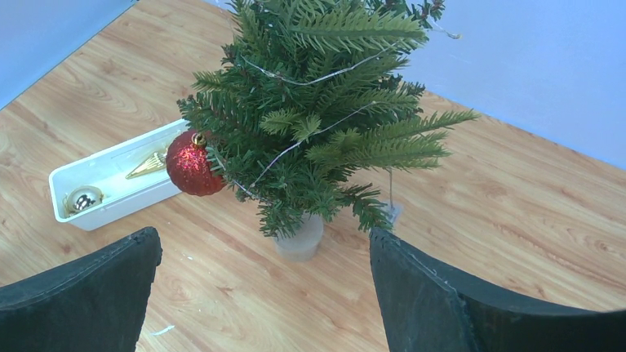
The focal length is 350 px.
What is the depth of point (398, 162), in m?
0.244
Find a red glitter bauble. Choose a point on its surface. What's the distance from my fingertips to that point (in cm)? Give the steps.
Where the fingertips would meet: pixel (262, 236), depth ≈ 14.9 cm
Red glitter bauble: pixel (189, 171), depth ≈ 27.9 cm
Ahead = object depth − fingertip depth = 27.9 − 14.9 = 13.0 cm
Right of the fingertips ≈ -6.3 cm
Down from the fingertips ≈ -3.6 cm
Total distance = √(ahead² + right² + down²) = √(13.0² + (-6.3)² + (-3.6)²) = 14.9 cm
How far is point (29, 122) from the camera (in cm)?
67.1
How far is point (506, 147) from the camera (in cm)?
58.7
